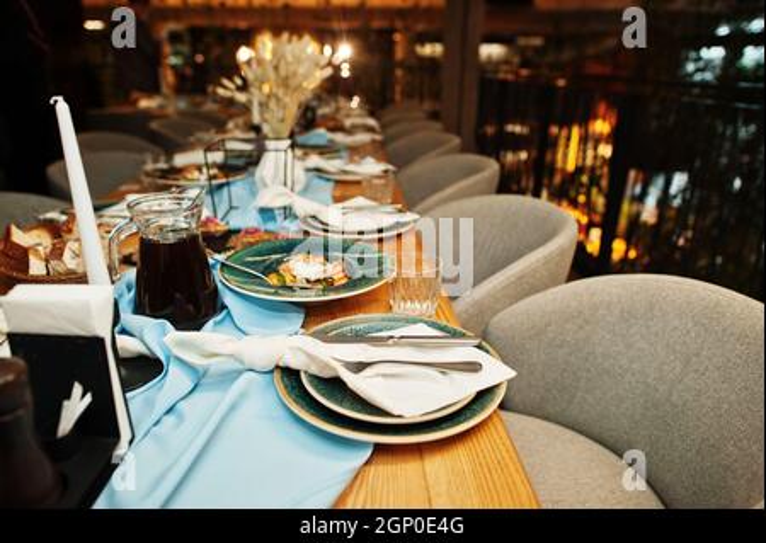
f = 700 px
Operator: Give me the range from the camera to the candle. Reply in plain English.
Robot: About 34.2 in from the camera.
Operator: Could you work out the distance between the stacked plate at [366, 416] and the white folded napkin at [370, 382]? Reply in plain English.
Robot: That's roughly 2.2 in.
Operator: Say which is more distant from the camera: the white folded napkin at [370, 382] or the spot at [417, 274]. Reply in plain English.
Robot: Probably the spot at [417, 274].
